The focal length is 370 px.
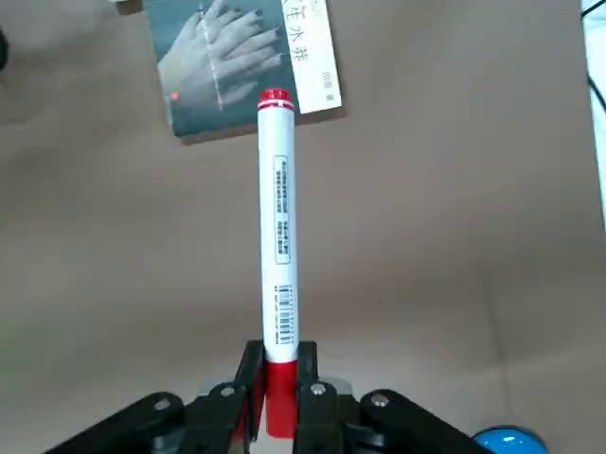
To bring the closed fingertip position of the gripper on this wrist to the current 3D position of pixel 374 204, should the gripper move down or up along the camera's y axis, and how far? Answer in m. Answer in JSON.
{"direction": "up", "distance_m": 0.085}

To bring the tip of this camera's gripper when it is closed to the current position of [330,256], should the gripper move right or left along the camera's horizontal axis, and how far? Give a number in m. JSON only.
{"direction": "right", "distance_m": 0.044}

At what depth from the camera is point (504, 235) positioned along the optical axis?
47.5 centimetres

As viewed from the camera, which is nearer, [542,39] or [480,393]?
[542,39]

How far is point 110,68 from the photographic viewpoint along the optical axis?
450 mm

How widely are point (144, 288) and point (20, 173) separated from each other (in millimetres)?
219

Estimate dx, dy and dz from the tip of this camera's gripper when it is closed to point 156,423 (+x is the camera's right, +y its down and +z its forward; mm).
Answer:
(-30, -3, -60)

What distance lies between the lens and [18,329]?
51.7 centimetres

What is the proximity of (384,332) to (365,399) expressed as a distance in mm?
421

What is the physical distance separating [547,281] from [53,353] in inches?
27.35

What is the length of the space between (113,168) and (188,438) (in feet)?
1.527

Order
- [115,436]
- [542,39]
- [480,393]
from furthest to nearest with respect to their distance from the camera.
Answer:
[480,393]
[542,39]
[115,436]

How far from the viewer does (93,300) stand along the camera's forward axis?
0.506 m

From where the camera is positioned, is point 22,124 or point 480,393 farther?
point 480,393

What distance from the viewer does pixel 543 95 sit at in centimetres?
44.3

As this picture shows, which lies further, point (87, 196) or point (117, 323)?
point (117, 323)

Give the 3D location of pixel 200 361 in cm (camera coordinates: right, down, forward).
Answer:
(-14.8, 18.9, 51.9)

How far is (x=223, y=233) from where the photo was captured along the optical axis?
48.4 cm

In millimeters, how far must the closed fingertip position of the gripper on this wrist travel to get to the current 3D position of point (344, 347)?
376

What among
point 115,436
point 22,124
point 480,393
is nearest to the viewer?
point 115,436

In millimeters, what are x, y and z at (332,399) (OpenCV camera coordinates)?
(8, 49, 103)

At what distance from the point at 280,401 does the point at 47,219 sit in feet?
1.585

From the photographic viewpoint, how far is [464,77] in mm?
441

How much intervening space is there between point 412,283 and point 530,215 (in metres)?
0.174

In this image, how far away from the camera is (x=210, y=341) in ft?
1.682

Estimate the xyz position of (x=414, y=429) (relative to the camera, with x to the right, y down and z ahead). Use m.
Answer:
(0.027, 0.049, 0.089)

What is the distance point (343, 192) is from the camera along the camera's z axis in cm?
47.0
